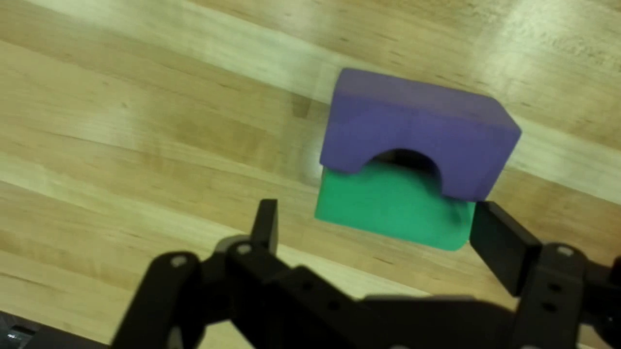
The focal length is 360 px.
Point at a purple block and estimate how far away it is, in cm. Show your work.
Position in the image: (393, 113)
Edges: (329, 114), (509, 156)
Size in pixels = √((509 − 329)² + (156 − 114)²) = 185 px
Actual size ≈ 7.3 cm
Depth = focal length × actual size ÷ size in pixels = 360 × 7.3 ÷ 185 = 14.2 cm
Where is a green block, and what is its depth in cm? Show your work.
Position in the image: (384, 200)
Edges: (388, 236), (405, 168)
Size in pixels = √((405 − 388)² + (236 − 168)²) = 70 px
Actual size ≈ 3.4 cm
Depth = focal length × actual size ÷ size in pixels = 360 × 3.4 ÷ 70 = 17.5 cm
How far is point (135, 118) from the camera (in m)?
0.21
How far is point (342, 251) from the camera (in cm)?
23.7
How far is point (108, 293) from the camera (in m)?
0.30
